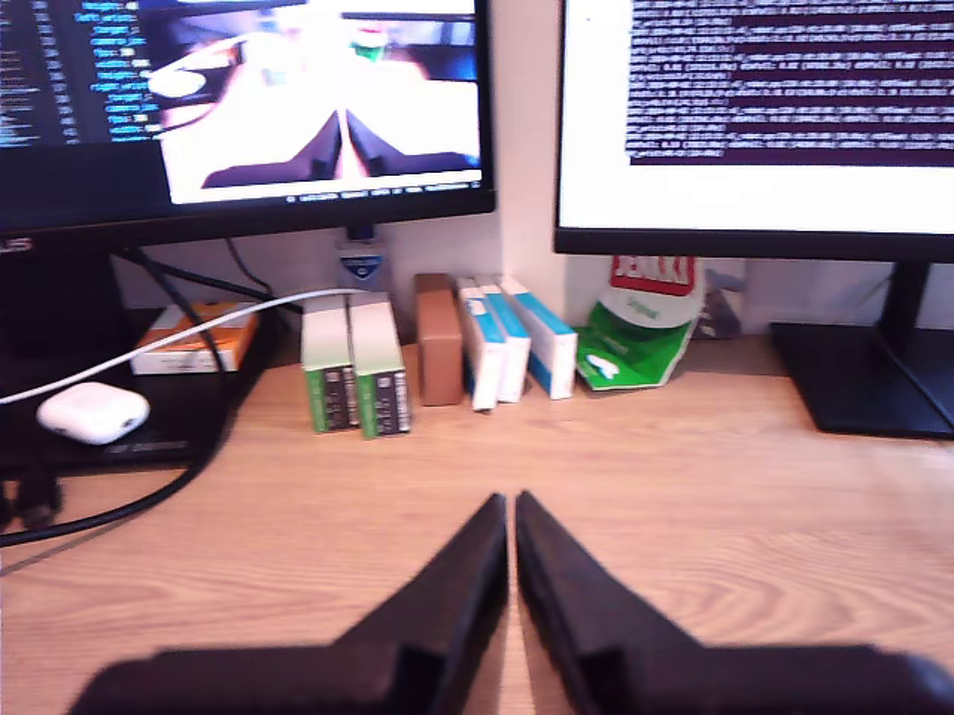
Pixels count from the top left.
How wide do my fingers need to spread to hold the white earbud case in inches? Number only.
2.3
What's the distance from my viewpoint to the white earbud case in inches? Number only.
16.6
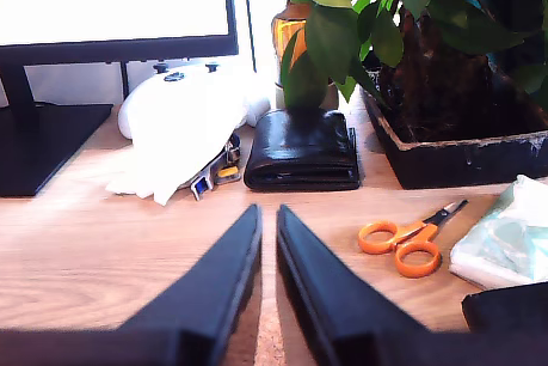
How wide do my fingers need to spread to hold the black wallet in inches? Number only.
3.5
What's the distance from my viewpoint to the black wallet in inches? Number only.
17.7
